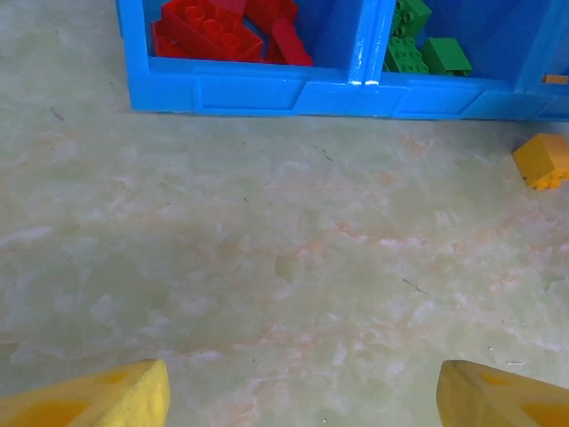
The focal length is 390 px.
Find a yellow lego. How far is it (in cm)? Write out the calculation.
Position in the image: (546, 161)
Edge pixels: (532, 138), (559, 185)
Size in the image = √((559 - 532)² + (185 - 138)²) = 54 px
Actual size ≈ 5.0 cm
Distance = focal length · actual size / size in the image = 390 · 5.0 / 54 = 36.1 cm
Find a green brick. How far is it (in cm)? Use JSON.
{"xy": [410, 16], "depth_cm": 36.0}
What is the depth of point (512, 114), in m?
0.350
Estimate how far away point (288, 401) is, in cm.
22.3
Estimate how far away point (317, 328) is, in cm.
24.6
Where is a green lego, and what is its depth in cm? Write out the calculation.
Position in the image: (443, 55)
Edge pixels: (422, 57), (466, 57)
Size in the image = 466 - 422 = 44 px
Actual size ≈ 3.9 cm
Distance = focal length · actual size / size in the image = 390 · 3.9 / 44 = 34.6 cm
